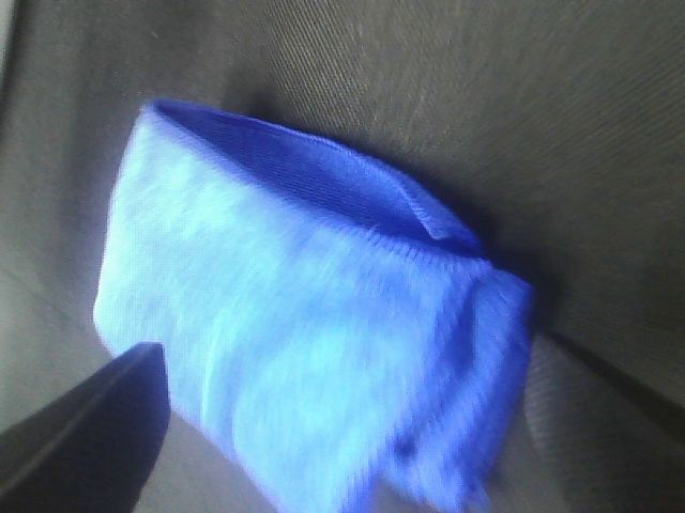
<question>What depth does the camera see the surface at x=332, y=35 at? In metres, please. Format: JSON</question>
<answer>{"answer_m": 0.205}</answer>
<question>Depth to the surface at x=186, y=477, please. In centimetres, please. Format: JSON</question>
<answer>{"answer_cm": 26.7}</answer>
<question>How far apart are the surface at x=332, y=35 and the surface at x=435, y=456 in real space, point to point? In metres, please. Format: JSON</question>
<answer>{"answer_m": 0.153}</answer>
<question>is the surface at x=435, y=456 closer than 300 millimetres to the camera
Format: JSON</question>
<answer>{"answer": true}</answer>
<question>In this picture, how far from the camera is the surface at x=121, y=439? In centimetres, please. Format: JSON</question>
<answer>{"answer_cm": 9.7}</answer>
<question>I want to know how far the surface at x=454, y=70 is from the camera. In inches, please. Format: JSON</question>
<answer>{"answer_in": 6.9}</answer>
